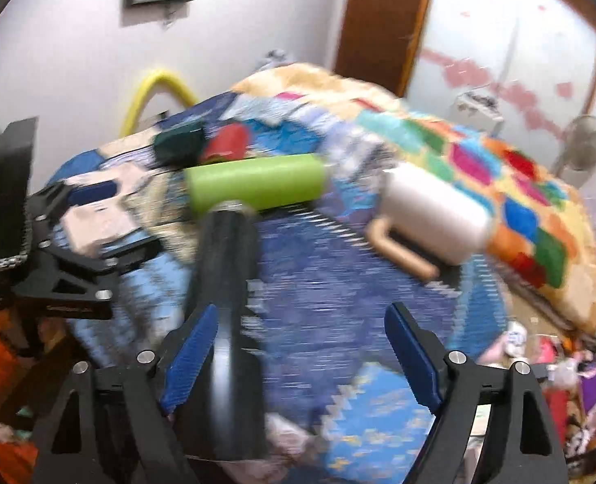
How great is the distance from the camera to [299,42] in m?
1.74

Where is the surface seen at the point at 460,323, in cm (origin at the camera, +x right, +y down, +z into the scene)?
(17.7, 8.9, 22.4)

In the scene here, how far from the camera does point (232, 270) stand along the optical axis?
0.17m

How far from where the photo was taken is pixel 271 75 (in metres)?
0.73

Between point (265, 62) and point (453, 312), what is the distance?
1934 mm

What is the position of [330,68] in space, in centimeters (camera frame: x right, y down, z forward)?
(35.8, -194.7, 233.6)

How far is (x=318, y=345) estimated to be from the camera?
19.9cm

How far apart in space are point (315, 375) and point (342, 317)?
61 mm

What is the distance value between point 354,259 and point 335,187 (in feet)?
0.44

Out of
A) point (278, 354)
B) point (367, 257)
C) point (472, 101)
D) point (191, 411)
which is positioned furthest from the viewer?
point (472, 101)

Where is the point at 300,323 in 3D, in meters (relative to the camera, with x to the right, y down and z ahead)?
(0.002, 0.070, 0.212)

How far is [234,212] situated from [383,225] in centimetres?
17.1

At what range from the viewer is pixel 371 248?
0.28 m

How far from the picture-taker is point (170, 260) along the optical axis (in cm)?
23.2

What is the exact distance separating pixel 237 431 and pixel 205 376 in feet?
0.11

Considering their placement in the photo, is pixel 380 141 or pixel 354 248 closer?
pixel 354 248

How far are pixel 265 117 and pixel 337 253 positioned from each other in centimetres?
47.1

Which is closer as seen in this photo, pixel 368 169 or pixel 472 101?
pixel 368 169

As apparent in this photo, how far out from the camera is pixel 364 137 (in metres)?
0.53

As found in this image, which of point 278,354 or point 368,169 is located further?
point 368,169

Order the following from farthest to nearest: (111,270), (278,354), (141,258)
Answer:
(278,354), (141,258), (111,270)

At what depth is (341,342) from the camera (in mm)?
204

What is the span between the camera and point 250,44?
1.35 m
